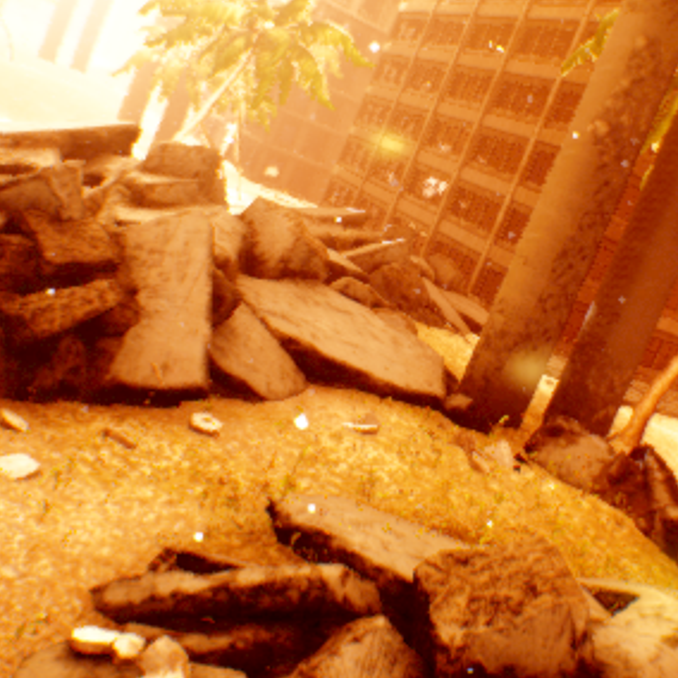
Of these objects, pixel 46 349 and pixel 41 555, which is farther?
pixel 46 349

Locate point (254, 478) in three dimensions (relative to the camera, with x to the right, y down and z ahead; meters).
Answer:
(-1.04, 1.78, 10.80)

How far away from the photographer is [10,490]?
8695 mm

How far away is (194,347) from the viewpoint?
482 inches

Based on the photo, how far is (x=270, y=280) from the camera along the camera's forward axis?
17216mm

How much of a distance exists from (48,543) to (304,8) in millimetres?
27438

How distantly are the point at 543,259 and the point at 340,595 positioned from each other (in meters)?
10.6

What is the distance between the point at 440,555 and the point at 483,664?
1194 mm

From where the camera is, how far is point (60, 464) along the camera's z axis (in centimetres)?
941

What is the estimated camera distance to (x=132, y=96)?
180ft

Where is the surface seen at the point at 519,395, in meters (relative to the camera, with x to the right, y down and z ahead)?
(4.16, 1.21, 17.24)

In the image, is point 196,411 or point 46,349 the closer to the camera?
point 46,349

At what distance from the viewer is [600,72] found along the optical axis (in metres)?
15.6

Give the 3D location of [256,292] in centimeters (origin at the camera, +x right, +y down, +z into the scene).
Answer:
(-158, -104, 1600)

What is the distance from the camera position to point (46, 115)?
59967 millimetres

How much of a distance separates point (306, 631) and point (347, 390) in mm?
8047

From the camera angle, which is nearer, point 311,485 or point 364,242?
point 311,485

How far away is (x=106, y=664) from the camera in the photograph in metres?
5.95

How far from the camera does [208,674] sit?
6016 millimetres

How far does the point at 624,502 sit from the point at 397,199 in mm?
31826

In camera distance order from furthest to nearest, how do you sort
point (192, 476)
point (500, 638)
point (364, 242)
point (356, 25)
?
point (356, 25), point (364, 242), point (192, 476), point (500, 638)

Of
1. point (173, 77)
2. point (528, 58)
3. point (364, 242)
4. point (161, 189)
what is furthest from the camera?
point (173, 77)

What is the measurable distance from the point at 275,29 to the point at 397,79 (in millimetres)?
23019
